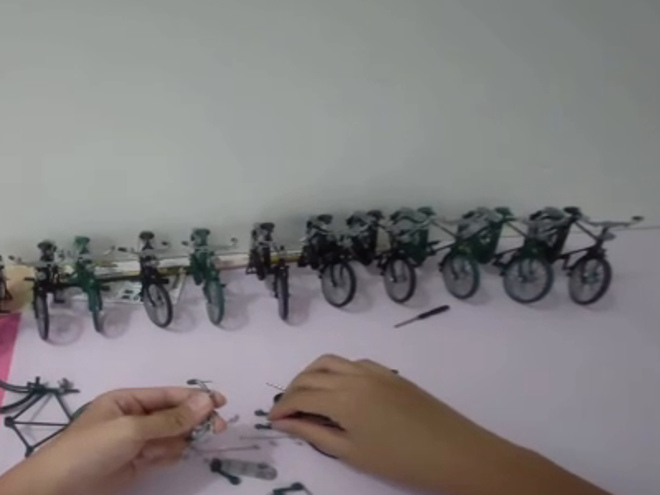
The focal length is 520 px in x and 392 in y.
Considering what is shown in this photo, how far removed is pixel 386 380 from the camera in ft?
1.269

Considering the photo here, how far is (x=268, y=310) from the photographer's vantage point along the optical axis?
0.596m

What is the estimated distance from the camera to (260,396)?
1.478 feet

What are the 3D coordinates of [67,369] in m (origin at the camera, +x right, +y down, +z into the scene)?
(-0.239, 0.150, 0.442)

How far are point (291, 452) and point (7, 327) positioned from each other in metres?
0.348

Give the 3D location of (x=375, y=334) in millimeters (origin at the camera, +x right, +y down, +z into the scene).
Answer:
(47, 119, 581)

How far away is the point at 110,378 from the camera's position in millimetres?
442

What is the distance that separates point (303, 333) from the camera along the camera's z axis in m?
0.564

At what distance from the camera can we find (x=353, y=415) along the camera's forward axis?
349 mm

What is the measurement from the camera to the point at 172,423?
29.9 centimetres

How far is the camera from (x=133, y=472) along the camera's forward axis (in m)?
0.315

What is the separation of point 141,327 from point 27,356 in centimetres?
13.0

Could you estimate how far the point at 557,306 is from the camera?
0.685 meters

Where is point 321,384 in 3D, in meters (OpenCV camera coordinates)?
(-0.001, 0.129, 0.383)
